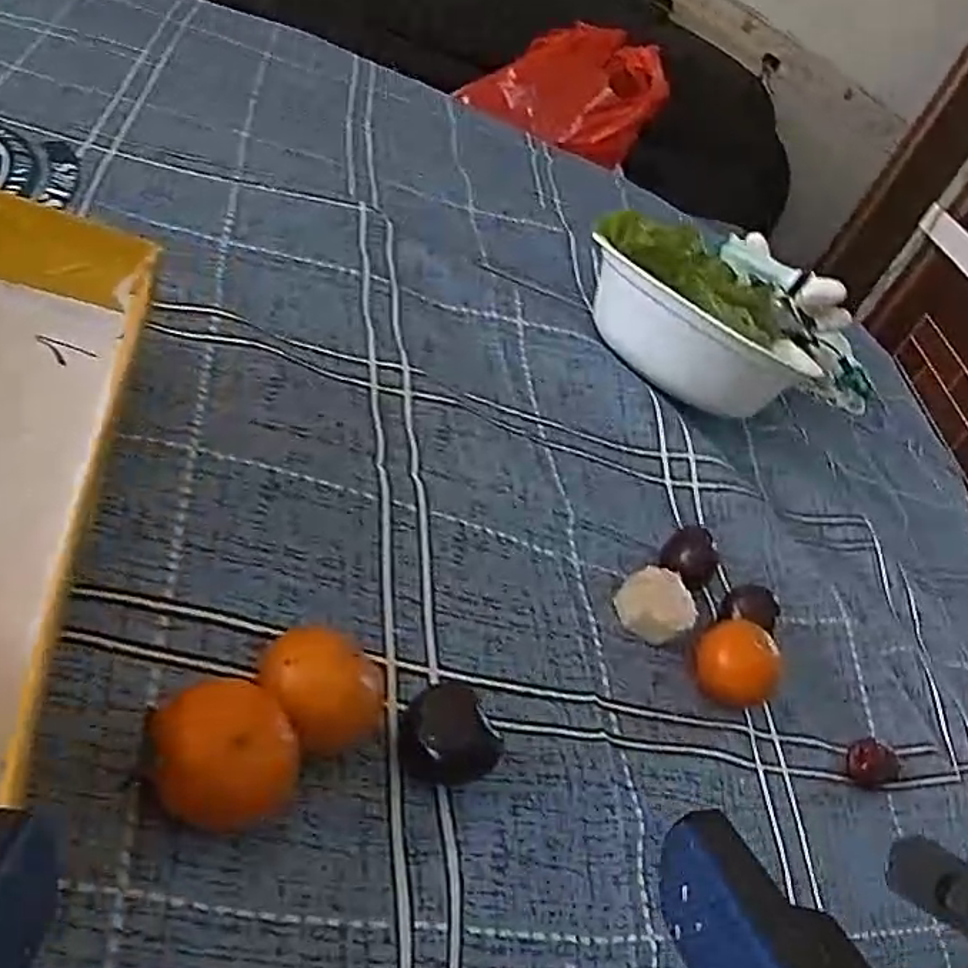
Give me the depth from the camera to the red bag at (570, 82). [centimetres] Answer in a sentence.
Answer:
From the viewpoint of this photo, the red bag at (570, 82) is 103.6 cm away.
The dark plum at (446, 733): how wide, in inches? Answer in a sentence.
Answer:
To grasp the dark plum at (446, 733), the gripper must open about 1.0 in.
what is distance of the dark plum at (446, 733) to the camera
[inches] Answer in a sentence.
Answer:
Seen from the camera, the dark plum at (446, 733) lies at a depth of 9.4 in.
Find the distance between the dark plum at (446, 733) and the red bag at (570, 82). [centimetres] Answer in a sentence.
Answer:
A straight line from the dark plum at (446, 733) to the red bag at (570, 82) would be 110.3 cm long.
